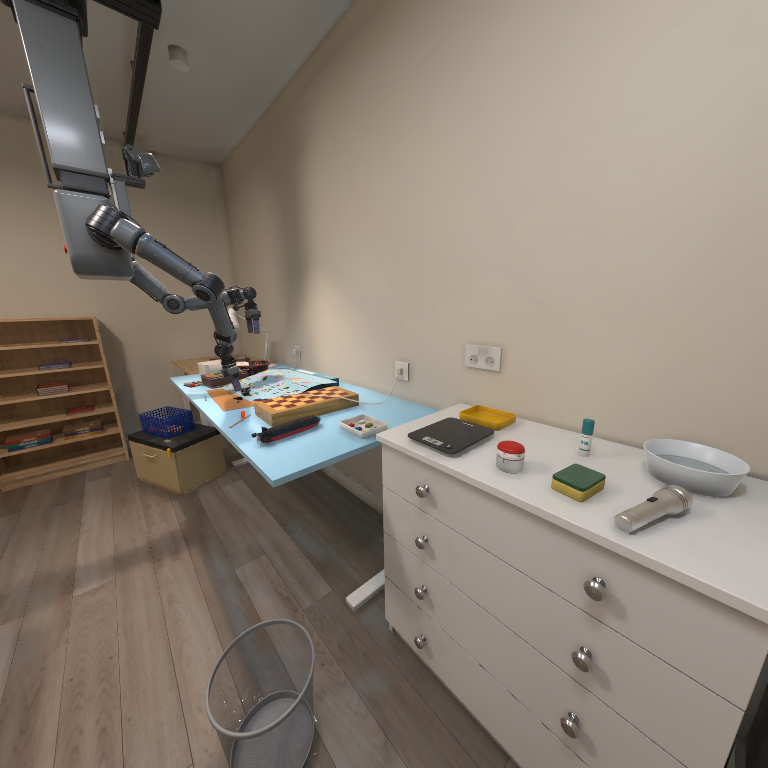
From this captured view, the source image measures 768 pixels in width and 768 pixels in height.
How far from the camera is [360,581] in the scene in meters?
1.366

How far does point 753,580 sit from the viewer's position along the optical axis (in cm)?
43.1

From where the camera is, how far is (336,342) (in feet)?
6.136

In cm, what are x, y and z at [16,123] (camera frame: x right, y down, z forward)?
(-244.4, -173.2, 204.3)

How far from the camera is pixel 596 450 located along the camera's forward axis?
0.820 meters

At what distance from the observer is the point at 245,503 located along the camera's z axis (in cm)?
192.9

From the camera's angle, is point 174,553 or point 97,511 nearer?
point 174,553

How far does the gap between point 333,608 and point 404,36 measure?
223.7 cm

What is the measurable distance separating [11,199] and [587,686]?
3757 mm

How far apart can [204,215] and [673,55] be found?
3235mm

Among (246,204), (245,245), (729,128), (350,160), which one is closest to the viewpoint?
(729,128)

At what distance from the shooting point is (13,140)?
204.6cm

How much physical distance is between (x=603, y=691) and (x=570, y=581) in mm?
207

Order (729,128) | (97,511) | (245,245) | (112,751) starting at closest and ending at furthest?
(729,128), (112,751), (97,511), (245,245)

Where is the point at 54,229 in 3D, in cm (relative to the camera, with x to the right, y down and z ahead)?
(-239.3, -112.2, 223.2)

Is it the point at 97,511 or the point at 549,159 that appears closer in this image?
the point at 549,159

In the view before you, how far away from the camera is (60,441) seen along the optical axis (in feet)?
7.404

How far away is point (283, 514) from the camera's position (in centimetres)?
181.9

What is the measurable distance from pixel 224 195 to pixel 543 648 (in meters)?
3.677

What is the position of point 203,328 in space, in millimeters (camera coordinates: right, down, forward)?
(-1741, -535, 2963)

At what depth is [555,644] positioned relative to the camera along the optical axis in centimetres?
63.3

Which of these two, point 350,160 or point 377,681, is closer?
point 377,681

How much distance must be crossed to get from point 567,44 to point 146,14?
1.589 meters
